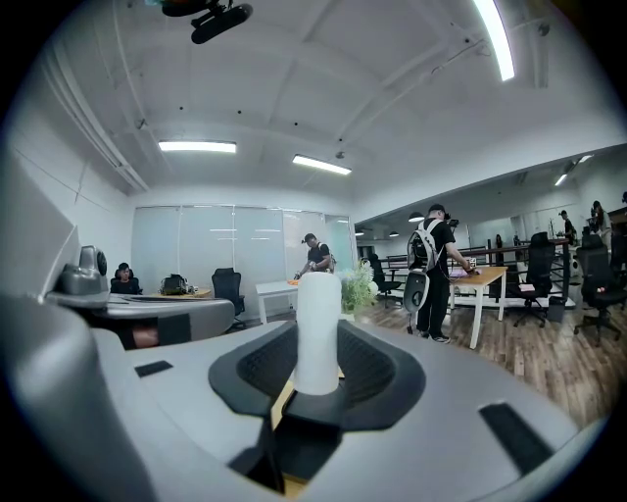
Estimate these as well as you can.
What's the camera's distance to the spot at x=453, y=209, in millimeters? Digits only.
3803
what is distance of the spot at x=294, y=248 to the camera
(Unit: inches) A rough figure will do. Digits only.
129
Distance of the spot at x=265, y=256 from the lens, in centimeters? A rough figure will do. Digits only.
295
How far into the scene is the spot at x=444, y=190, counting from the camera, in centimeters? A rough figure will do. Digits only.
207
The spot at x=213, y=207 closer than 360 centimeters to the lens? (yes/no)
yes
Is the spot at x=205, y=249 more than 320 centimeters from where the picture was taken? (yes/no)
no
